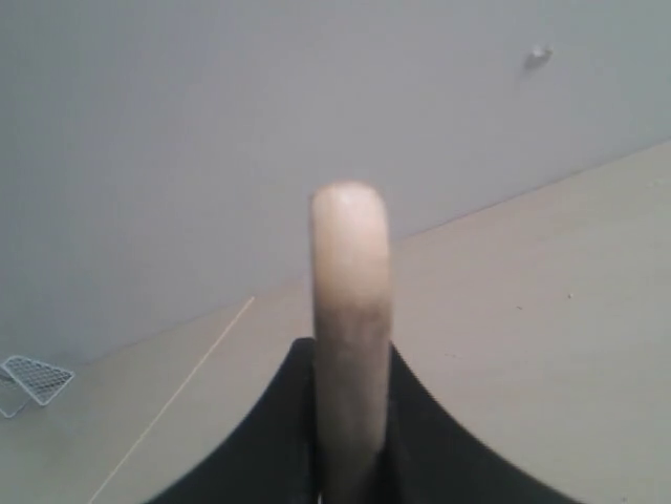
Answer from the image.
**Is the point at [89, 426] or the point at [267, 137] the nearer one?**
the point at [267, 137]

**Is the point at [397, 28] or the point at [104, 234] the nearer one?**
the point at [397, 28]

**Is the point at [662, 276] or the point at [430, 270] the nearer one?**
the point at [662, 276]

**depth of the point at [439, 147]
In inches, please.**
22.1 inches

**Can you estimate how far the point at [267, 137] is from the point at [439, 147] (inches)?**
8.5 inches

